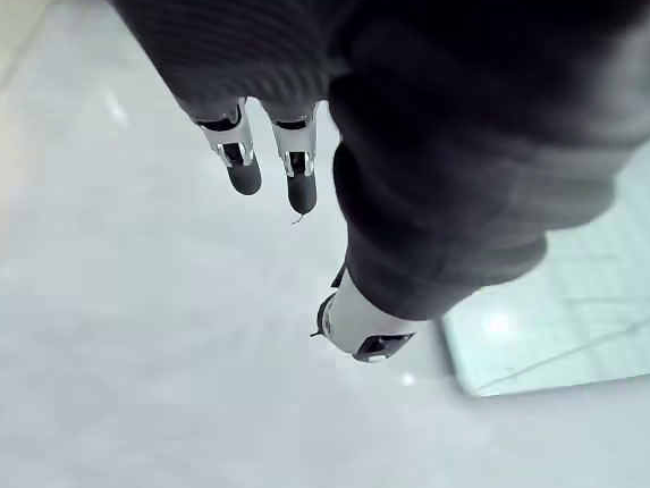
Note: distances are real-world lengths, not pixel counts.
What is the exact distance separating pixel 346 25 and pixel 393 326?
0.205 ft

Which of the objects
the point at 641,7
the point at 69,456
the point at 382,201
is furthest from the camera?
the point at 69,456

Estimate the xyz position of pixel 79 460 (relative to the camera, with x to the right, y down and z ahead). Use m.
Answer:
(-0.089, 0.079, 0.128)

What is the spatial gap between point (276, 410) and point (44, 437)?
0.084 m

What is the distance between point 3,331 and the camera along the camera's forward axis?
147 mm

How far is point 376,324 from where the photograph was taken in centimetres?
8.4

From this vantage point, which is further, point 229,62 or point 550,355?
point 550,355

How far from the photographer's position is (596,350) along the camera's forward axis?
0.165 m

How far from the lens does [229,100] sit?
0.096m

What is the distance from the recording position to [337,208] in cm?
20.1

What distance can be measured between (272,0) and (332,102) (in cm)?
1.9

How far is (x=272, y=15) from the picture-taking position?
63 millimetres

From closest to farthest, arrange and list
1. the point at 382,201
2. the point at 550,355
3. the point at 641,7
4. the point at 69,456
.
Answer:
the point at 641,7, the point at 382,201, the point at 69,456, the point at 550,355

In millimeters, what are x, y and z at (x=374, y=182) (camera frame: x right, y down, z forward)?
(9, -11, 61)

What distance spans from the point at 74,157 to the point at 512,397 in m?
0.253

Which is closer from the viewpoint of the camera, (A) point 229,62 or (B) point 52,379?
(A) point 229,62

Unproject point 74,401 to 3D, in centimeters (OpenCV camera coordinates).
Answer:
(-9.7, 6.1, 13.7)

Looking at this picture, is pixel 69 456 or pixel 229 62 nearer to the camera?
pixel 229 62

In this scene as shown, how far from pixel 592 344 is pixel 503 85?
183mm

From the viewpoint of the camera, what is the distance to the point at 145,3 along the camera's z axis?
0.068 metres

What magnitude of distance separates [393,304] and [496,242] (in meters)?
0.027

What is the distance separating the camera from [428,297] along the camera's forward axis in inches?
2.69

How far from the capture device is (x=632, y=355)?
165mm
